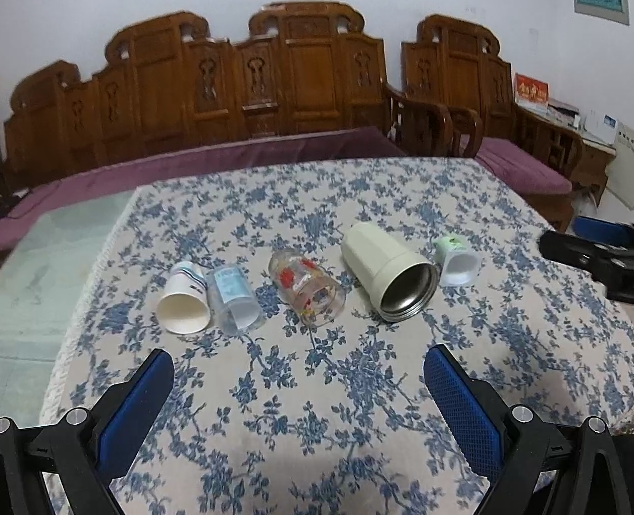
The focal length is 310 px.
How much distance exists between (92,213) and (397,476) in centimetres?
84.6

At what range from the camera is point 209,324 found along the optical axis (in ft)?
1.286

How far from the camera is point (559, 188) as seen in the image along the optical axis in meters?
1.020

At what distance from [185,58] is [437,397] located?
1.525 m

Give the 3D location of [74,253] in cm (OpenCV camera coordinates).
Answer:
(-51.9, -1.0, 51.6)

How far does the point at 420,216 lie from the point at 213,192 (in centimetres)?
45.7

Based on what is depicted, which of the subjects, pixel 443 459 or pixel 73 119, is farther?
pixel 73 119

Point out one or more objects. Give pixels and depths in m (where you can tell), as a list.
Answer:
- glass side table (33,273)
- blue-flowered tablecloth (300,424): 0.288 m
- clear plastic cup (233,295)
- carved wooden bench (250,86): 1.219 m
- cream steel tumbler (388,270): 0.356 m
- white paper cup (182,298): 0.351 m

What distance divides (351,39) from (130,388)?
153.7 centimetres

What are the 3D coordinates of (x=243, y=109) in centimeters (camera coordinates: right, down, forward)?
(-32.4, -67.2, 125.8)

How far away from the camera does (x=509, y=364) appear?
332mm

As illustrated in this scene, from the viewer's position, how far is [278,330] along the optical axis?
15.20 inches

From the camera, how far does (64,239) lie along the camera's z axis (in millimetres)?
564

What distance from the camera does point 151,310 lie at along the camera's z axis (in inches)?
15.87

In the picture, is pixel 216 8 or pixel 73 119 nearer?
pixel 216 8

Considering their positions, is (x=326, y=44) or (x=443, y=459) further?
(x=326, y=44)

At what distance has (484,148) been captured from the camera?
3.968 ft

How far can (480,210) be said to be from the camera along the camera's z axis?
620mm
